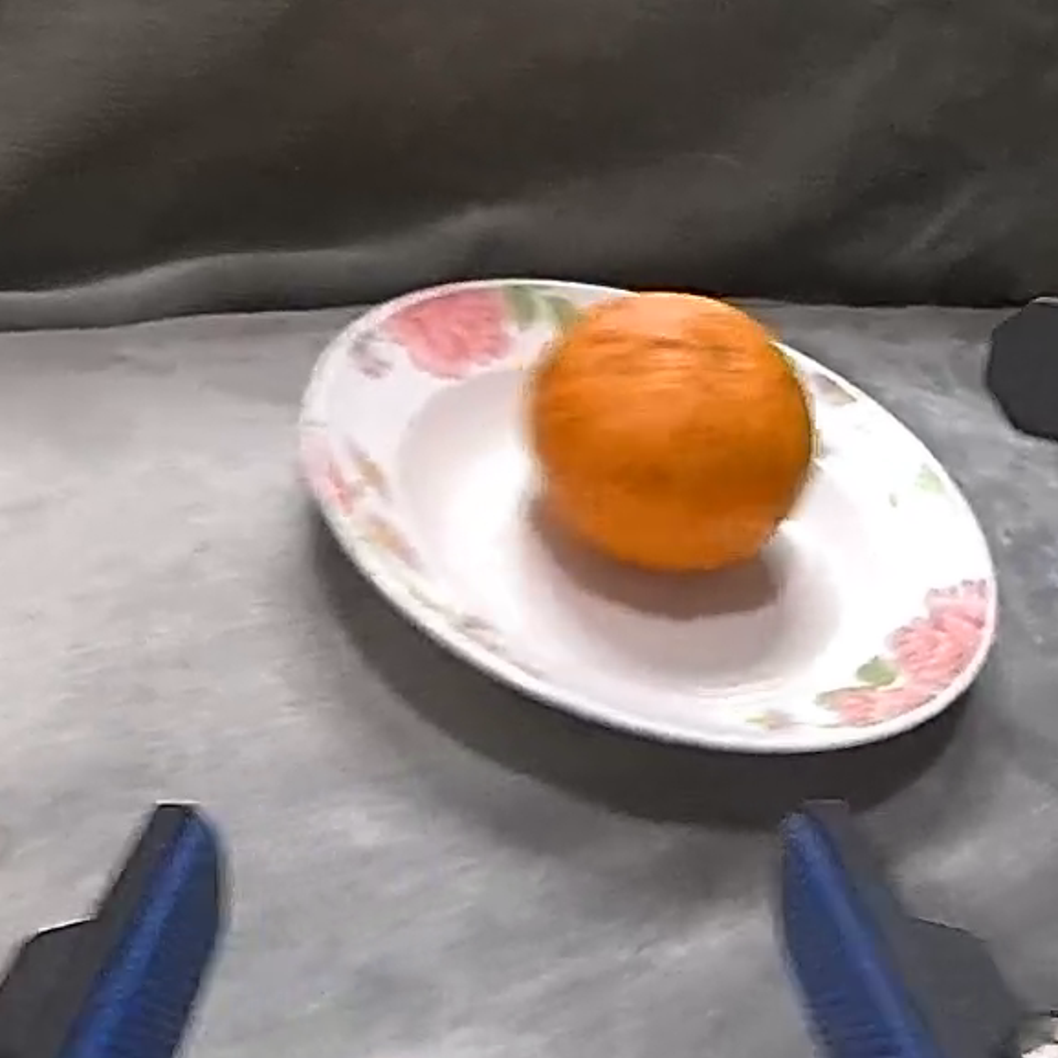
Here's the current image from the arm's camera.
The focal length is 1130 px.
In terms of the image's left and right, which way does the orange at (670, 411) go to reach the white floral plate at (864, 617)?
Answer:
Right
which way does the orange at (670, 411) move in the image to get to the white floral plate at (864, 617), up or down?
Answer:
Down
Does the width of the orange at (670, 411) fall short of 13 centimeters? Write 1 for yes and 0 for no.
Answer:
1
